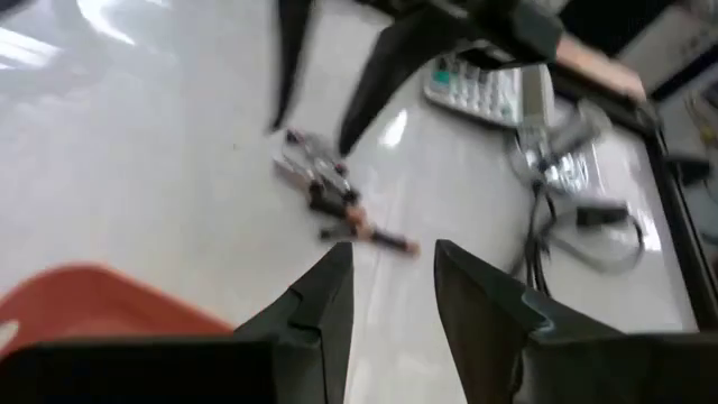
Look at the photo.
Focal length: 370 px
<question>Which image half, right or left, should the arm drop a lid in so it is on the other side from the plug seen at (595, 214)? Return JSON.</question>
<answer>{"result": "left"}</answer>
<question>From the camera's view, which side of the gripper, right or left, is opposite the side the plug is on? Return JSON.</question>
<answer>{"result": "left"}</answer>
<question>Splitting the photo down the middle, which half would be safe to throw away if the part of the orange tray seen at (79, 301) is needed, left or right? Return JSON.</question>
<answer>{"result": "right"}</answer>
